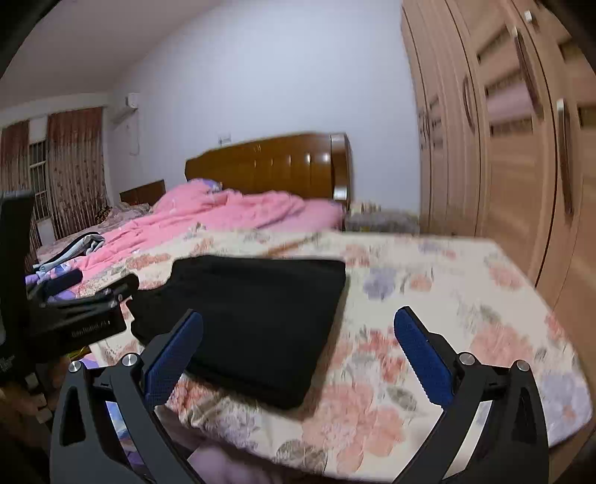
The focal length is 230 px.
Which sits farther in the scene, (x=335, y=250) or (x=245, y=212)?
(x=245, y=212)

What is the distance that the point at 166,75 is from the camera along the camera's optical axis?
2065 millimetres

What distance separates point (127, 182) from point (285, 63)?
303.3cm

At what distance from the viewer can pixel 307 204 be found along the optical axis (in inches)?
67.41

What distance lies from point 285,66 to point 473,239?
215.1 cm

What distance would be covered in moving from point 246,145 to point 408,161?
1.487 m

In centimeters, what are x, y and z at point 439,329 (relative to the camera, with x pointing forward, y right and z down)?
(27.6, 20.6, 12.0)

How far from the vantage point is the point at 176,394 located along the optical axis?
21.5 centimetres

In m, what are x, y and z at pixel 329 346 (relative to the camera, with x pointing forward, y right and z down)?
(0.290, 0.041, 0.135)

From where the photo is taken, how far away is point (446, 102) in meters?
0.713

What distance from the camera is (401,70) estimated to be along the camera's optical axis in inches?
54.48

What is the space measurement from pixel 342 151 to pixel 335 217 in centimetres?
63.2

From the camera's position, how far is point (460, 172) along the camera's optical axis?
731mm

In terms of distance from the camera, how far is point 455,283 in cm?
37.0

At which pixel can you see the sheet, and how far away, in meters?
(447, 298), 0.337 meters

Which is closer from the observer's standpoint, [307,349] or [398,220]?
[307,349]

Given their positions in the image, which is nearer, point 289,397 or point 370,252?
point 289,397

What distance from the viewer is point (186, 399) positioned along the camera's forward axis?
210 millimetres
